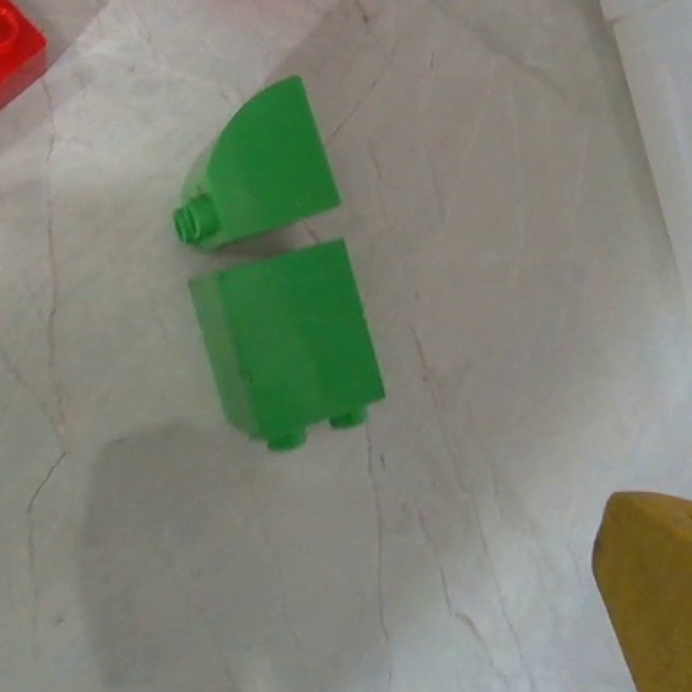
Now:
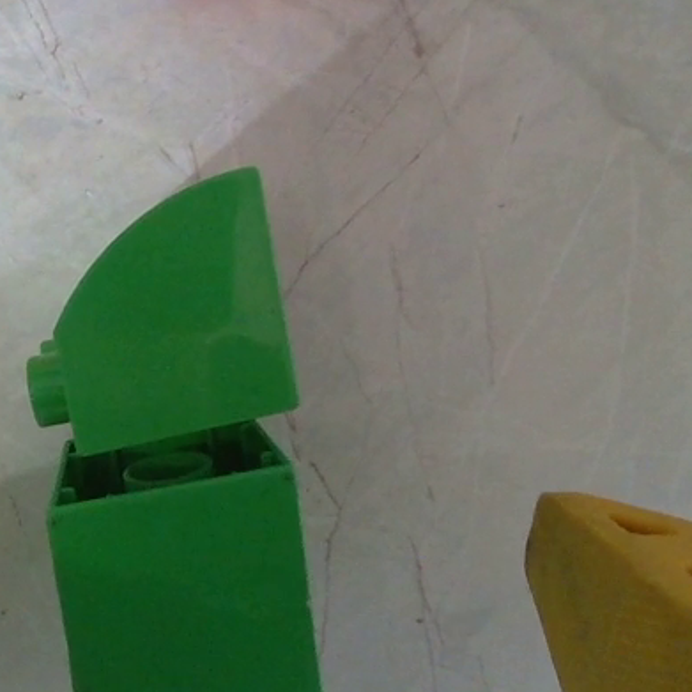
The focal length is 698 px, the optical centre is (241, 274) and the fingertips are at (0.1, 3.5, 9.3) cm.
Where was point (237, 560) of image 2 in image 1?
[324, 294]
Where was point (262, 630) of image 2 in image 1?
[344, 335]
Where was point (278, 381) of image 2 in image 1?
[330, 189]
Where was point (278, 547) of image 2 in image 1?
[345, 285]
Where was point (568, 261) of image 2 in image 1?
[477, 139]
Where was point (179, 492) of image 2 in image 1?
[287, 257]
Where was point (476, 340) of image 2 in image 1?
[430, 193]
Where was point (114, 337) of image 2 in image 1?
[239, 171]
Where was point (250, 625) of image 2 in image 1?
[337, 333]
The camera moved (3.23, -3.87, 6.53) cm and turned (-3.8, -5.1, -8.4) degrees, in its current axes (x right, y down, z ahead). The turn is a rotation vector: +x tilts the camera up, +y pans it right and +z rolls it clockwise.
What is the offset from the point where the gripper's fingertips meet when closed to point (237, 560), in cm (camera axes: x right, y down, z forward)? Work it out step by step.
In image 1: (324, 294)
Lens distortion: small
With the camera's turn undone = (324, 294) rotated by (3.8, 5.1, 8.4) degrees = (387, 264)
Disparity in y = 264 - 560 = -296 px
Pixels from centre = 264 - 274 = -10 px
Depth = (focal length × move down - pixels from centre × move ahead) / disparity = (698 × (-3.87) - (-10) × 6.53) / (-296) = (-2701.26 - (-65.3)) / (-296) = -2635.96 / (-296) = 8.9 cm
Right of the camera = (x - centre x) × depth / focal length = (237 - 241) × 8.9 / 698 = -0.1 cm
Down from the camera = (y - centre y) × depth / focal length = (560 - 274) × 8.9 / 698 = 3.6 cm
From the fingertips = (right, down, depth) - fingertips = (-0.1, 3.6, 8.9) - (0.1, 3.5, 9.3) = (-0.2, 0.1, -0.4) cm
Would closing now pinch that exact spot? yes
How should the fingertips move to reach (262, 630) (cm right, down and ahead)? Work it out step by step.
In image 1: (344, 335)
Lens distortion: small
With the camera's turn undone = (344, 335) rotated by (3.8, 5.1, 8.4) degrees = (401, 308)
Disparity in y = 308 - 630 = -322 px
Pixels from centre = 308 - 274 = 34 px
Depth = (focal length × move down - pixels from centre × move ahead) / disparity = (698 × (-3.87) - 34 × 6.53) / (-322) = (-2701.26 - 222.02) / (-322) = -2923.28 / (-322) = 9.1 cm
Right of the camera = (x - centre x) × depth / focal length = (262 - 241) × 9.1 / 698 = 0.3 cm
Down from the camera = (y - centre y) × depth / focal length = (630 - 274) × 9.1 / 698 = 4.6 cm
From the fingertips = (right, down, depth) - fingertips = (0.3, 4.6, 9.1) - (0.1, 3.5, 9.3) = (0.2, 1.1, -0.2) cm
Would closing now pinch that exact spot? yes
